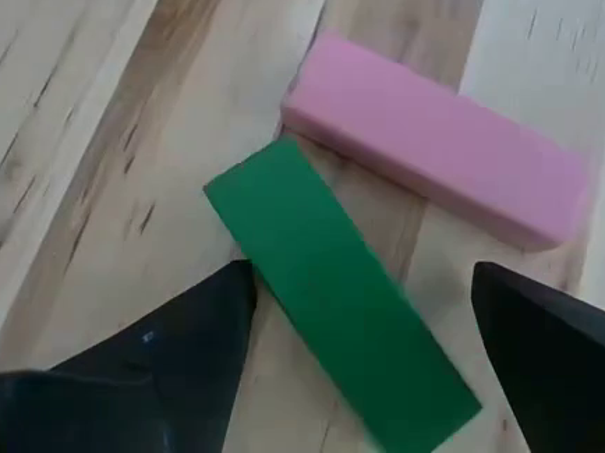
The horizontal direction the green block seen at x=340, y=293 must move in the image to reach the pink block seen at x=438, y=154 is right.
The way the pink block seen at x=438, y=154 must go, vertically in the frame, to land at the green block seen at x=340, y=293 is down.
